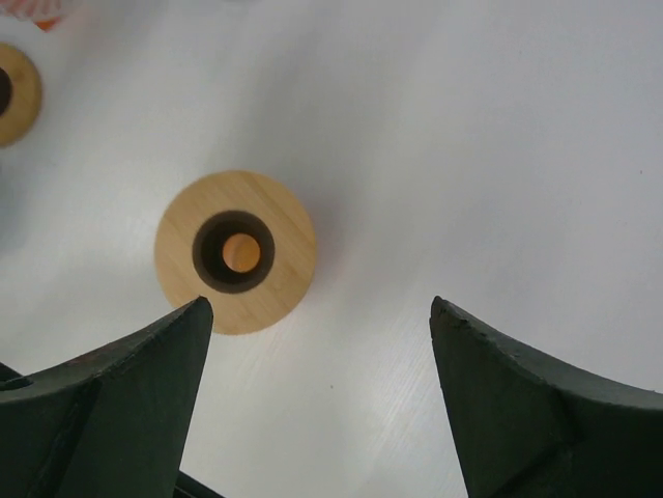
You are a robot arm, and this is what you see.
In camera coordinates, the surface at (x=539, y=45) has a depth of 0.430 m.
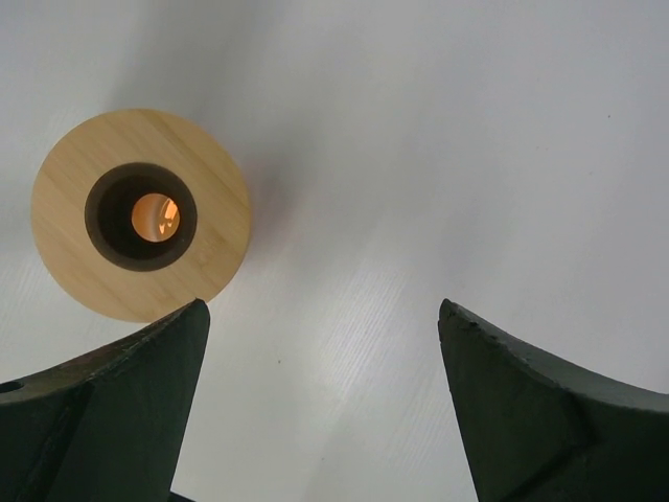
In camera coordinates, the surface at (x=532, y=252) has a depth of 0.393 m.
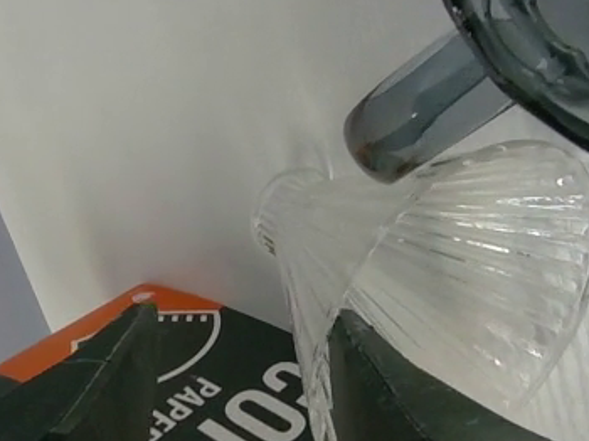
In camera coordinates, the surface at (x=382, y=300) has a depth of 0.232 m.
